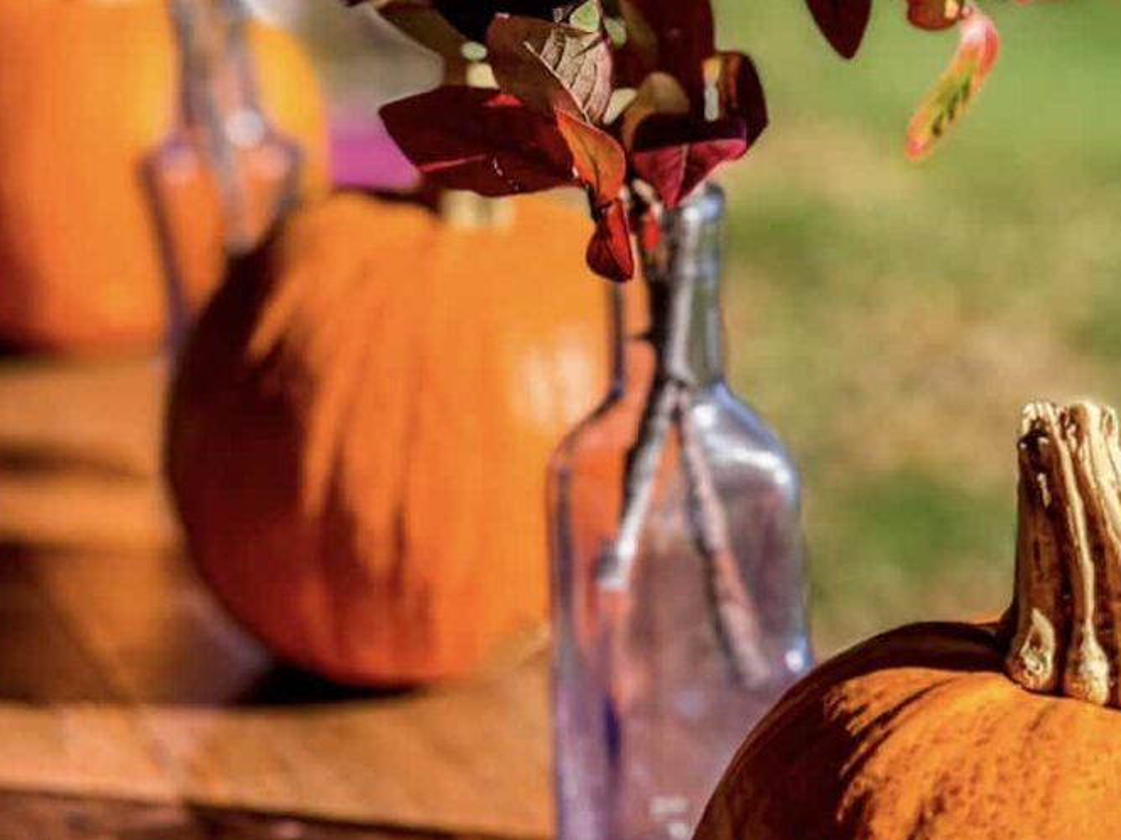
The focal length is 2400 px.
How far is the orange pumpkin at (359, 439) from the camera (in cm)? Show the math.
Endpoints: (380, 194), (380, 687)
True span ≈ 20.0 cm
Span in the image = 687 - 194 = 493 px
Distance from the camera = focal length · true span / span in the image = 2400 · 20.0 / 493 = 97.4 cm
